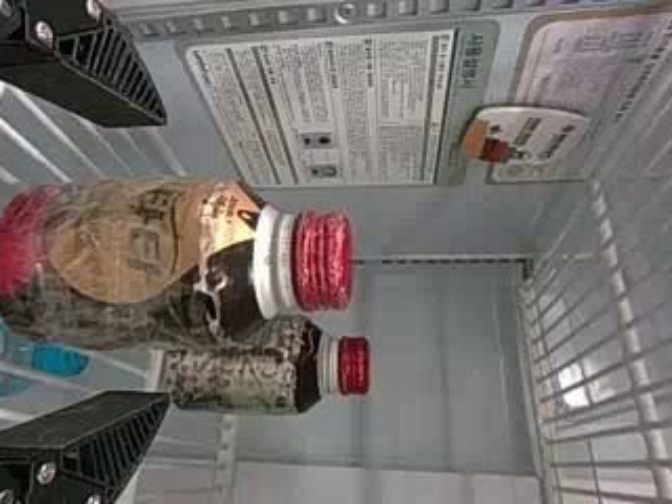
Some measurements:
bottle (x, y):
(x=108, y=253)
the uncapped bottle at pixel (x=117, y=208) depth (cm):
no uncapped bottle in this image
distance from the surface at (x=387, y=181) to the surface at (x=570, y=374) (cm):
20.4
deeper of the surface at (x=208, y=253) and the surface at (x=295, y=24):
surface at (x=295, y=24)
